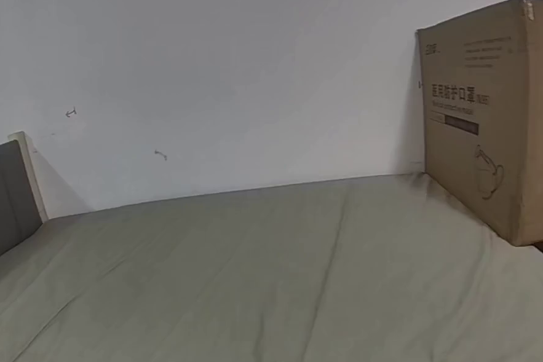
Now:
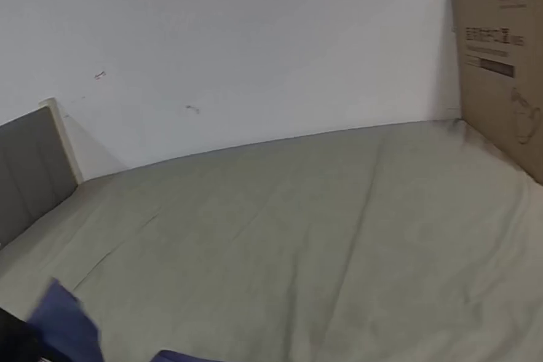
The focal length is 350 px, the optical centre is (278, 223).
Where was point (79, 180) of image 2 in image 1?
[43, 218]
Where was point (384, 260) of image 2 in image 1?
[350, 317]
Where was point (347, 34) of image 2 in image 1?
[317, 88]
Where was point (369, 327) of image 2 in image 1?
out of view
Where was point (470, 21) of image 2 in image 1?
[437, 78]
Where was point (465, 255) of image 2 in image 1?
[430, 312]
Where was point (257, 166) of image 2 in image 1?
[224, 217]
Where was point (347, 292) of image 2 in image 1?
[314, 350]
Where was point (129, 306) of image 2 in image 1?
[94, 357]
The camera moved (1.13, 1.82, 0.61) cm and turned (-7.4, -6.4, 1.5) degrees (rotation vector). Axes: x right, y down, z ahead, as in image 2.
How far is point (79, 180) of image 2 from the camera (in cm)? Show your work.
Match in image 1: (43, 218)
Lens distortion: too large to triangulate
Estimated depth ≈ 133.6 cm
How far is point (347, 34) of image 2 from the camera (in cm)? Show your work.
Match in image 1: (317, 88)
Lens distortion: too large to triangulate
Estimated depth ≈ 101.0 cm
